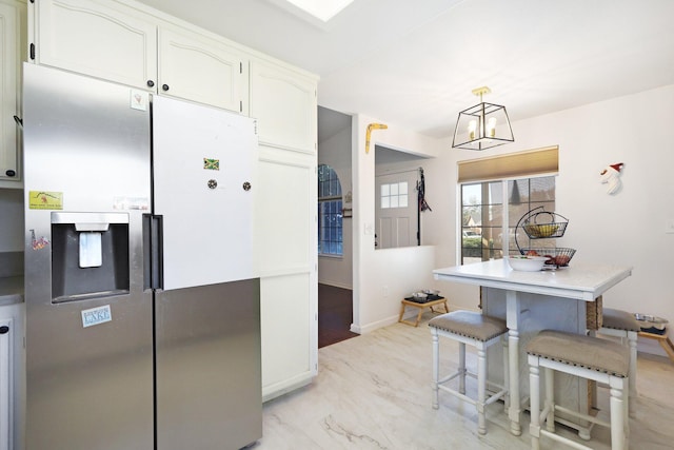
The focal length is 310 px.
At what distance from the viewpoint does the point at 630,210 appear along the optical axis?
10.1 ft

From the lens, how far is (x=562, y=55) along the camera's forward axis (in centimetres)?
232

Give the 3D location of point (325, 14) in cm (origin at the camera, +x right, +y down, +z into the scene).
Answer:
(-6, -124, 182)

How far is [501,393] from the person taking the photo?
6.41 ft

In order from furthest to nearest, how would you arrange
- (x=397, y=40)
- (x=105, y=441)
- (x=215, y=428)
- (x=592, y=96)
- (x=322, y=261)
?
(x=322, y=261)
(x=592, y=96)
(x=397, y=40)
(x=215, y=428)
(x=105, y=441)

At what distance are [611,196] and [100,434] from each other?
4392 mm

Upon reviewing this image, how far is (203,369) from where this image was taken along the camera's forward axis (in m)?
1.57

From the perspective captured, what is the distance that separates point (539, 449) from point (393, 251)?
2.50m

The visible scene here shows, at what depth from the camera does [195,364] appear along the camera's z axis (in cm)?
154

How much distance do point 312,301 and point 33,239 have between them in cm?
167

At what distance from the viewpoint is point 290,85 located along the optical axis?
2.32 m

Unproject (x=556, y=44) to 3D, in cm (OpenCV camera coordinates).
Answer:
(154, -126, 217)

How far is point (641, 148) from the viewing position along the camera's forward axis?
3.00 metres

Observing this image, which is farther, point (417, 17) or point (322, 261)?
point (322, 261)

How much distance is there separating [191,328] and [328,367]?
155cm

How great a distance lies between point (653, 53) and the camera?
7.61 feet

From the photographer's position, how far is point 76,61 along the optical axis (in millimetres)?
1494

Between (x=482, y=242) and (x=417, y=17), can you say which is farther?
(x=482, y=242)

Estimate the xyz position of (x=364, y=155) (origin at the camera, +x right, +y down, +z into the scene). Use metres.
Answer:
(0.33, -0.82, 3.68)

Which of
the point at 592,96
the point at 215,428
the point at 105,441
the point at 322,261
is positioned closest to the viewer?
the point at 105,441

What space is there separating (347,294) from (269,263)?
351 centimetres

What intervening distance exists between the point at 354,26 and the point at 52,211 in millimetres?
1811

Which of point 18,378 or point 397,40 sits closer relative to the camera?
point 18,378
